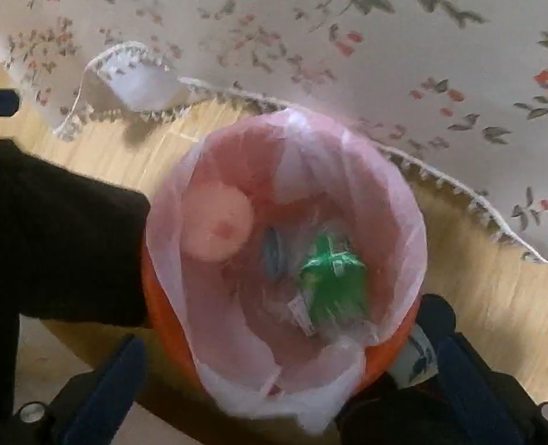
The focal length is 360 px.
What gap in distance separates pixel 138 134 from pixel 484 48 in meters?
0.760

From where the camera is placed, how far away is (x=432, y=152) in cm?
30.9

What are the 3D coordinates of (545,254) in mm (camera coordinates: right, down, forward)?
(263, 28, 278)

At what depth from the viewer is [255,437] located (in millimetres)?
540

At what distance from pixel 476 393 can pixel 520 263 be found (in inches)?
23.54

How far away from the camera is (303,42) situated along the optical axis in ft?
0.830

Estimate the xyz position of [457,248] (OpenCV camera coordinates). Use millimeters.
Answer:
(317, 43, 569)

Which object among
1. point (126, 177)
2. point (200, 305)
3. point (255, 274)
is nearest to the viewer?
point (200, 305)

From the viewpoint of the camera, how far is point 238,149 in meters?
0.413

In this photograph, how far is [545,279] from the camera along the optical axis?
1.695ft

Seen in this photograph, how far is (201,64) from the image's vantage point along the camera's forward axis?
1.245ft

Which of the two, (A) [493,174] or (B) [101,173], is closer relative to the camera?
(A) [493,174]

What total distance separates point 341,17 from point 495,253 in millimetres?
525

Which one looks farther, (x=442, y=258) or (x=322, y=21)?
(x=442, y=258)

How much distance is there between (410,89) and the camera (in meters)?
0.240

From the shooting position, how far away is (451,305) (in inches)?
21.92

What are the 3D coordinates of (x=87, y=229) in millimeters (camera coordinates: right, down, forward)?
(-194, 6, 340)

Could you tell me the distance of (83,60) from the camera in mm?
501

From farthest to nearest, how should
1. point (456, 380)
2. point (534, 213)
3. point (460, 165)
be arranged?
1. point (460, 165)
2. point (534, 213)
3. point (456, 380)

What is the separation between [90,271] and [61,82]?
0.340 m

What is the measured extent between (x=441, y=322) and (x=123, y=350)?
55.0 cm

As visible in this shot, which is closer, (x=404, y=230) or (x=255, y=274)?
(x=404, y=230)

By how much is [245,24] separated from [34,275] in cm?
28.7
